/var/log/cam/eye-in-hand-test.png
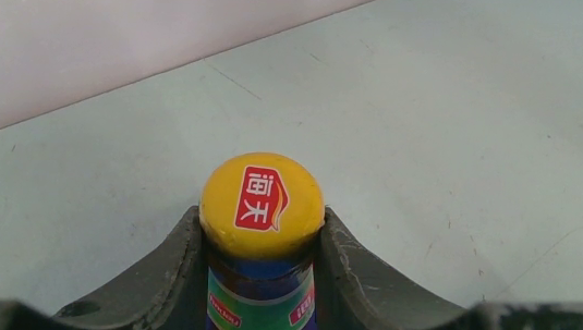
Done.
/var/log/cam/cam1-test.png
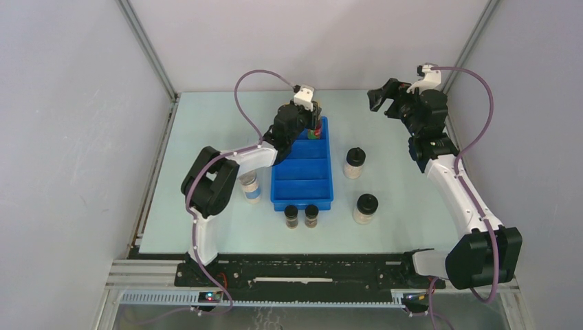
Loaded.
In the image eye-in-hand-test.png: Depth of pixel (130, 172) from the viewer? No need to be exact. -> 36 cm.
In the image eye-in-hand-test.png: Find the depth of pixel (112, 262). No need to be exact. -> 32 cm.
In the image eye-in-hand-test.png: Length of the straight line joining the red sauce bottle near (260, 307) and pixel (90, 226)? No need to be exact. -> 24 cm.
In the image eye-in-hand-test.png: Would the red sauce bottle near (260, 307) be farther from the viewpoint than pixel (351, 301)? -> Yes.
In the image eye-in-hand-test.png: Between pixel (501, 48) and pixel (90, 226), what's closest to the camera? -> Pixel (90, 226).
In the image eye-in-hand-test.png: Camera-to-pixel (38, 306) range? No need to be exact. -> 30 cm.
